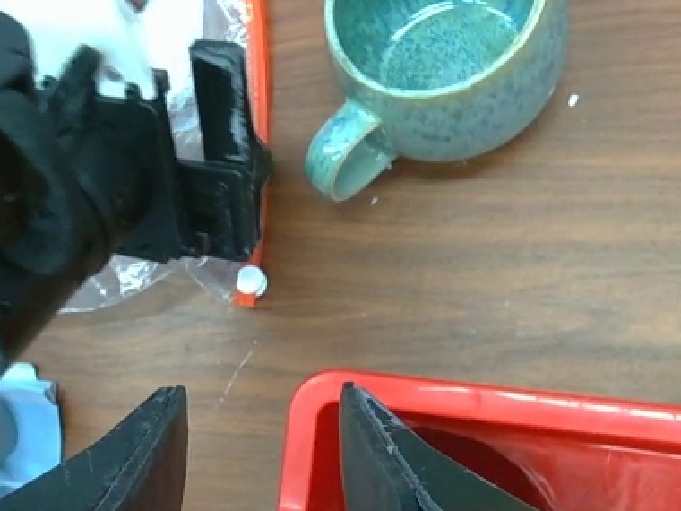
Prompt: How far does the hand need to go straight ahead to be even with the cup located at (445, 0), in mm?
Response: 273

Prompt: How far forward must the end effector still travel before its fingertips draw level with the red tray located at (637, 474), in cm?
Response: 6.5

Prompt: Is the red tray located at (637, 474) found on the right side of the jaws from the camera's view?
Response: yep

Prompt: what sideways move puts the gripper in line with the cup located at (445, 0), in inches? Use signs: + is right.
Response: 3.6

